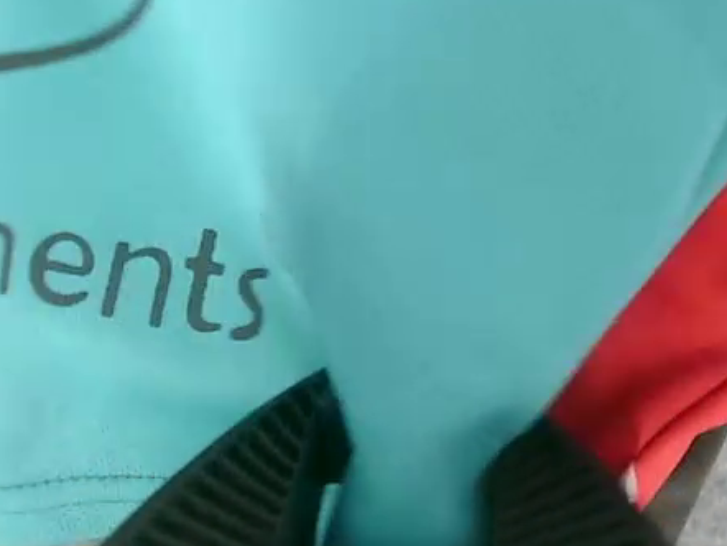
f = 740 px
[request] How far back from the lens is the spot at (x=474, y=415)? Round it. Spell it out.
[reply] Twelve centimetres.
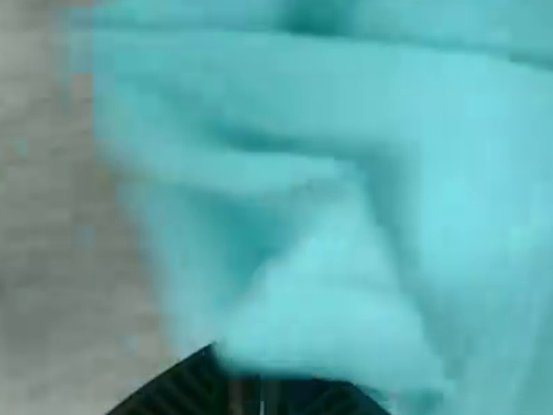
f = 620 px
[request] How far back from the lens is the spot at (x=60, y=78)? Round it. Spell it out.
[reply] Twelve centimetres.
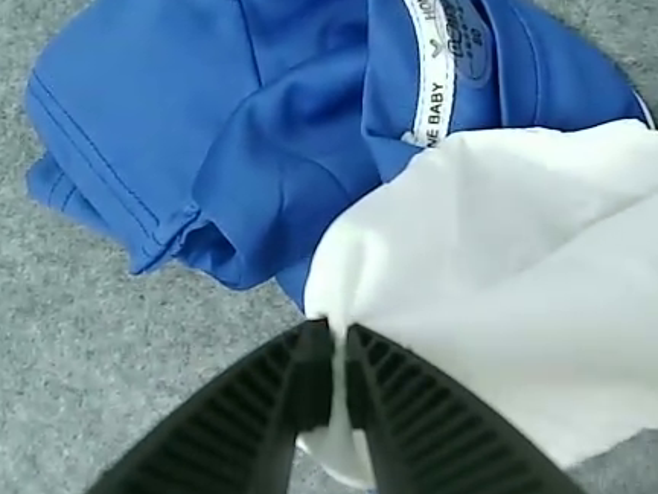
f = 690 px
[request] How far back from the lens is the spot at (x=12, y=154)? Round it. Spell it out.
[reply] Twenty-nine centimetres.
